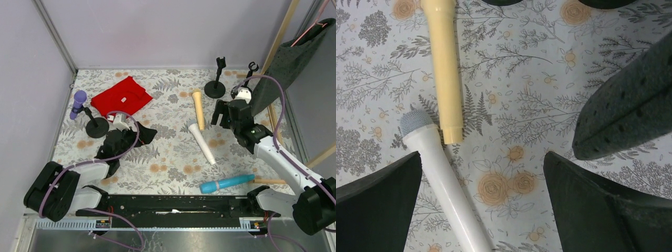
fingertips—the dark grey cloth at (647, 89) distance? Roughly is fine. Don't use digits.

ten centimetres

